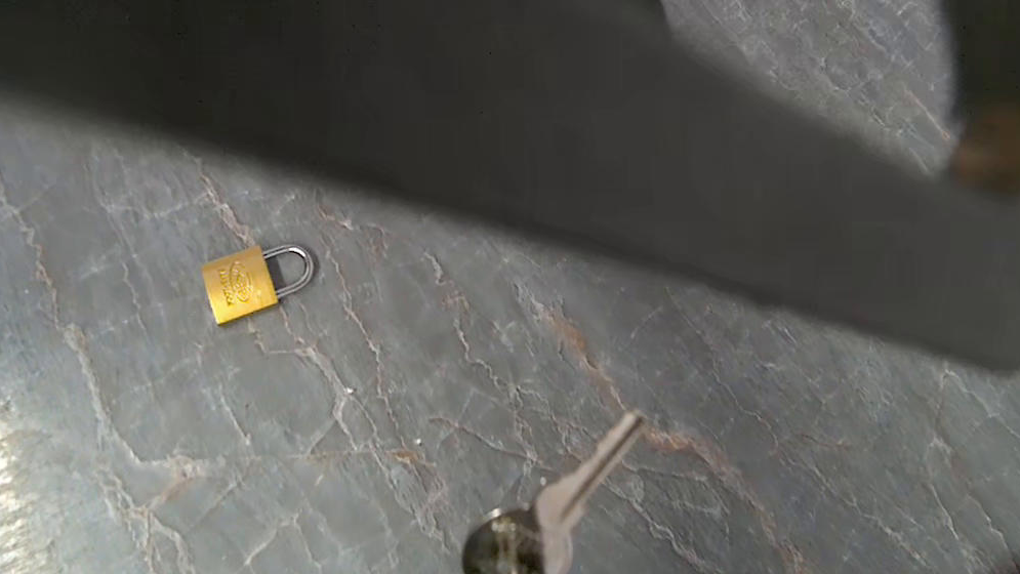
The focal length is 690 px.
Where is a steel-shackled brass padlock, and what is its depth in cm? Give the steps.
Location: (241, 290)
Edges: (208, 295), (314, 256)
Apparent size = √((314 − 208)² + (295 − 256)²) = 113 px
True size ≈ 4.4 cm
Depth = focal length × true size ÷ apparent size = 690 × 4.4 ÷ 113 = 26.9 cm
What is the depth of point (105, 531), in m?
0.25
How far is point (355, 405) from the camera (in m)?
0.28
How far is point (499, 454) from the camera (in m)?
0.29
